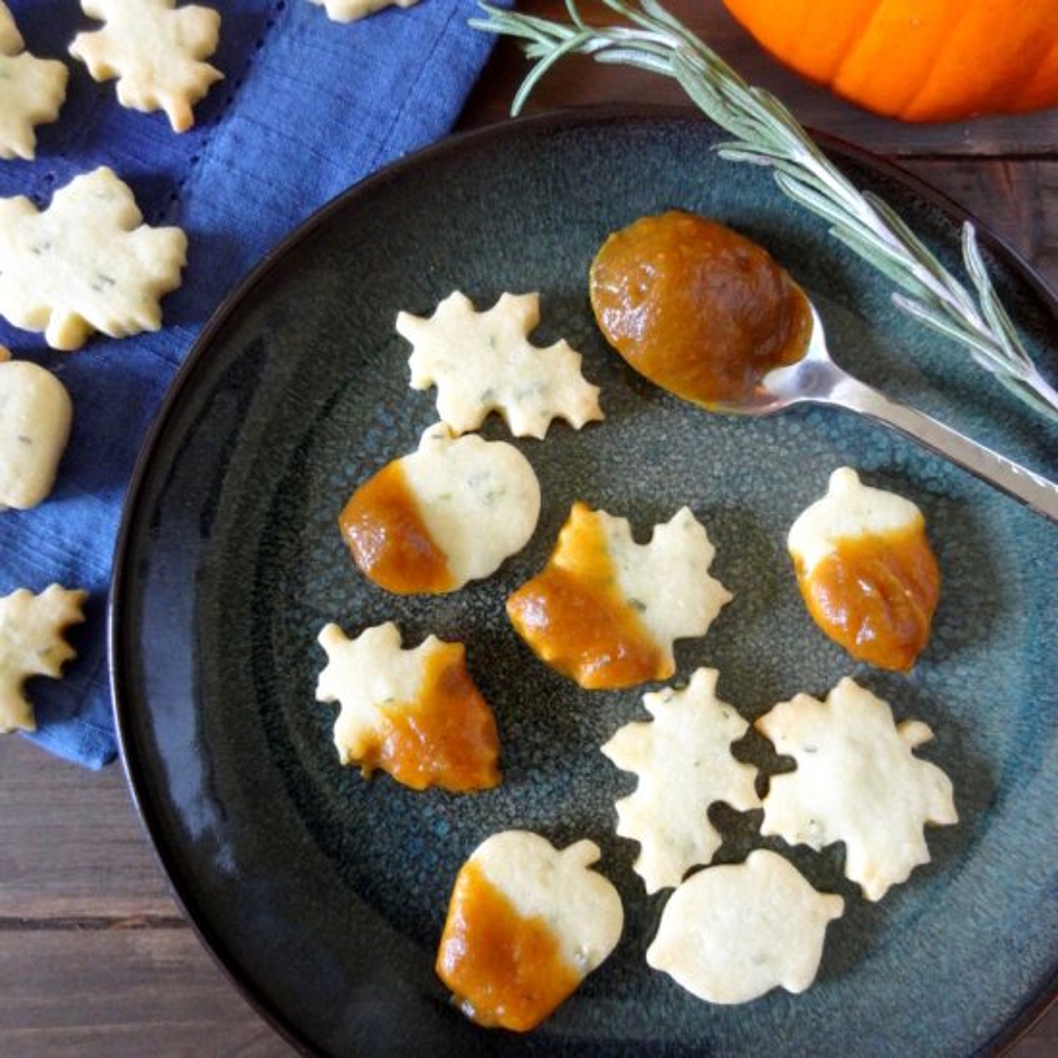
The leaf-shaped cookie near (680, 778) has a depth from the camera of 14.4in.
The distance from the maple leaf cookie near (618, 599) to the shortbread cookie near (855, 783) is 2.5in.
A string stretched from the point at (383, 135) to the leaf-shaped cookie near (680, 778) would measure 6.1in.
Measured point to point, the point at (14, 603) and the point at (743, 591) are 6.2in apart.
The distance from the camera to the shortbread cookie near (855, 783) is 14.3in.
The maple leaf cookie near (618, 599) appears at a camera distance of 14.4in.
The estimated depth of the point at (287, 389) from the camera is 14.5in.
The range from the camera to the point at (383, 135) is 14.9in.
